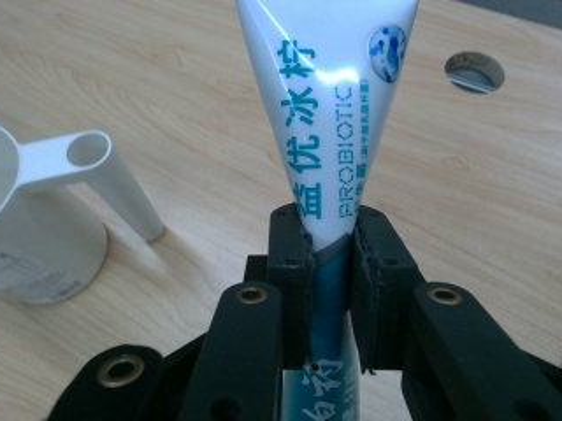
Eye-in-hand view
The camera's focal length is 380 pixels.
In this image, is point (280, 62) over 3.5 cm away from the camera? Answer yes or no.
yes
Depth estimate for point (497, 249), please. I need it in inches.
9.9 in
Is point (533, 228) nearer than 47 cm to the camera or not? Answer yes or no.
yes
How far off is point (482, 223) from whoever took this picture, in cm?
25.9 cm
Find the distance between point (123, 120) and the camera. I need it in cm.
31.5 cm
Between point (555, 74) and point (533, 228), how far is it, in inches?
6.1 in
